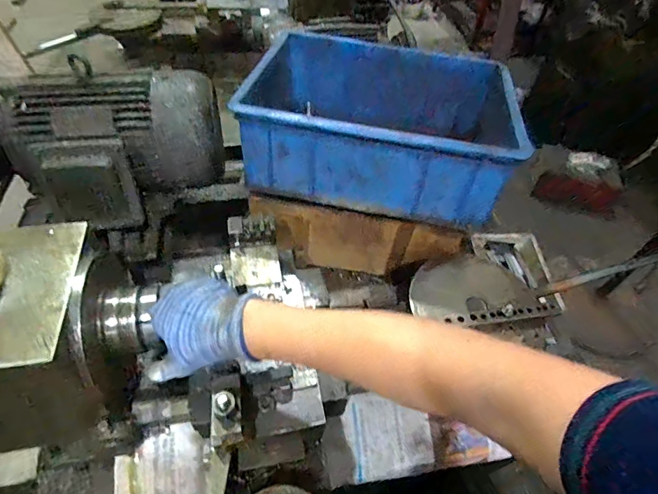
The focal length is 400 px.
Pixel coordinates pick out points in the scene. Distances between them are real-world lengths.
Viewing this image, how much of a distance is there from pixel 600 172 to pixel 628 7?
69.5 centimetres

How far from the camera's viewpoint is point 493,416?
0.258 m

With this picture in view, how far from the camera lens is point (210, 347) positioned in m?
0.356

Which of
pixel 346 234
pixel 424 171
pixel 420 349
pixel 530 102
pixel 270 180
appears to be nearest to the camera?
pixel 420 349

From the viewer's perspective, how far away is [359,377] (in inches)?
12.07

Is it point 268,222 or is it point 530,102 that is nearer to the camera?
point 268,222

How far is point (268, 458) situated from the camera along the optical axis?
0.417 meters

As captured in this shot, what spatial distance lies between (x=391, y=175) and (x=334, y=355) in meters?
0.330

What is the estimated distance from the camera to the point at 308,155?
1.900 ft

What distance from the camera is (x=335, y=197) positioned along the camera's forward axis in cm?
62.7

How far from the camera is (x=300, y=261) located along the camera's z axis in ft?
2.445

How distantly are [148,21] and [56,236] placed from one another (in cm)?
97.4

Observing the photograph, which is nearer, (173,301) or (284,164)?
(173,301)

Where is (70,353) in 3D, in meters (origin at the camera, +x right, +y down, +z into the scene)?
(-0.225, 0.092, 0.350)

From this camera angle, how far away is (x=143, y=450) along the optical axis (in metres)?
0.524

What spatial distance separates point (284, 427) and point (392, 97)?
61.2cm

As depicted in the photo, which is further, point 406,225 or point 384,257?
point 384,257

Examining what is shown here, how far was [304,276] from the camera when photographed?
1.906ft

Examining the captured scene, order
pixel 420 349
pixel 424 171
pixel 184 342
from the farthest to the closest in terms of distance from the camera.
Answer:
pixel 424 171 > pixel 184 342 > pixel 420 349

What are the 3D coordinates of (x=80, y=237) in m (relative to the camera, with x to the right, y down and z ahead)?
(-0.251, -0.010, 0.405)

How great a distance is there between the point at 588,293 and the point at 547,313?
121.2 cm

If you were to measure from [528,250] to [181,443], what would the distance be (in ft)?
2.270

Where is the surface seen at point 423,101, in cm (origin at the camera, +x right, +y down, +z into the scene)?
(17.6, -27.0, 74.7)
